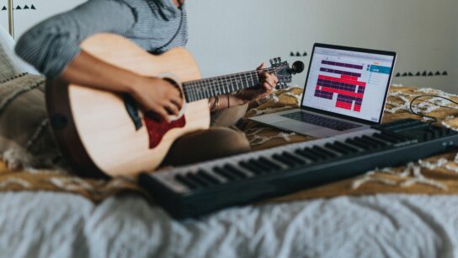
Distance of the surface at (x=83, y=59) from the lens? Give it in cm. 204.4
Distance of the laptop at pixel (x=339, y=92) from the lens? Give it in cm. 272.7
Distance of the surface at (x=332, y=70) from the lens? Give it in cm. 275.4
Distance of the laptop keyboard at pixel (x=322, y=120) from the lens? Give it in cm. 267.6
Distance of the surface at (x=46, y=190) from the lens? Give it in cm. 193.0
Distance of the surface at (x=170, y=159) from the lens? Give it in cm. 226.1
